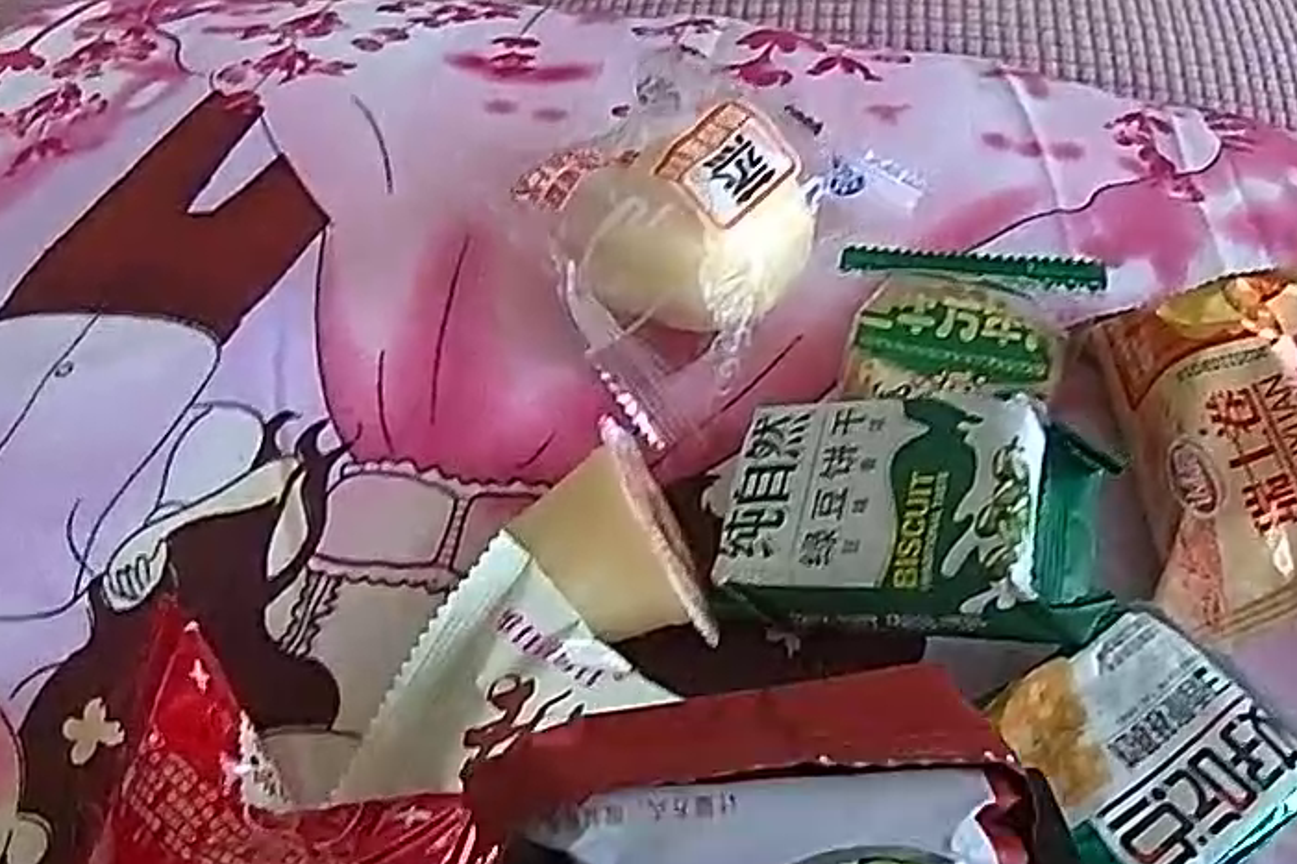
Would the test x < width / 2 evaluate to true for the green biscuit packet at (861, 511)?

no

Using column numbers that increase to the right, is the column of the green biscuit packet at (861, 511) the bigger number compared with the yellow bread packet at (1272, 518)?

no

